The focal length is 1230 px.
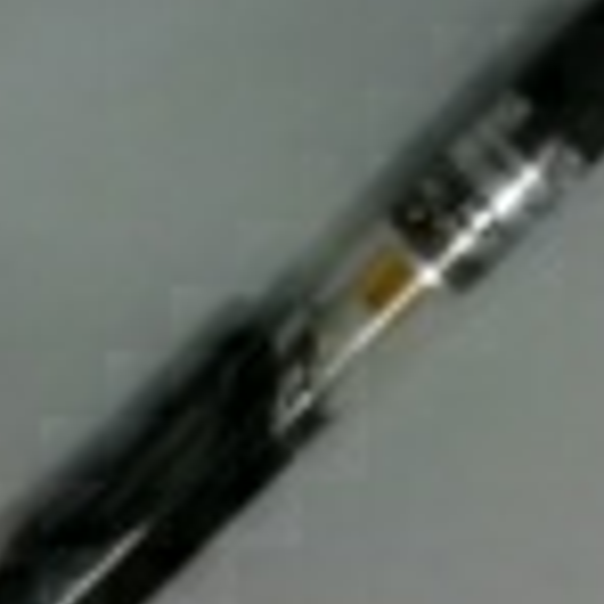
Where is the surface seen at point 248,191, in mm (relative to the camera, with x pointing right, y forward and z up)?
(-6, 134, 12)

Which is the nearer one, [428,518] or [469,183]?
[469,183]

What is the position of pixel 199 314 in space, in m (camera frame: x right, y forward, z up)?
(-0.011, 0.138, -0.001)

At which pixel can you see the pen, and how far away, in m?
(371, 338), 0.130 m

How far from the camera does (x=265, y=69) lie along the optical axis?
0.425ft

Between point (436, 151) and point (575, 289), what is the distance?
2.2 centimetres

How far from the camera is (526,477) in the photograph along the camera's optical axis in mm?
145

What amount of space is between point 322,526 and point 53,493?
3.2 centimetres

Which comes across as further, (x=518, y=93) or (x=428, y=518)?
(x=428, y=518)

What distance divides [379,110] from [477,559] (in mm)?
56

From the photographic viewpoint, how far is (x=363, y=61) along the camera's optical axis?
13.0cm

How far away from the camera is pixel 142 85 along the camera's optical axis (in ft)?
0.427

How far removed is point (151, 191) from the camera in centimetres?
13.4

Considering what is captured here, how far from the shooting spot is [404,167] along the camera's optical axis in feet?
0.437

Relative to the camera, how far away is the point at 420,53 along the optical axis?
0.129 metres

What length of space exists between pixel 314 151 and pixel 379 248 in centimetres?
1.3

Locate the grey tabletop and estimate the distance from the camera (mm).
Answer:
(85,77), 130 mm

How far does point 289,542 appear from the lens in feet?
0.486
